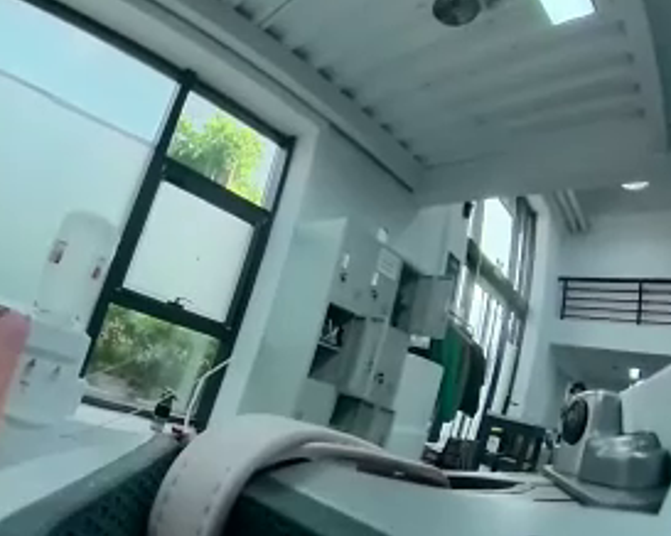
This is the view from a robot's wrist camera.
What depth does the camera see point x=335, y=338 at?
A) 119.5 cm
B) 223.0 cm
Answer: B) 223.0 cm
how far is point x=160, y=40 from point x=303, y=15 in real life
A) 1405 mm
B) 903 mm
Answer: B) 903 mm
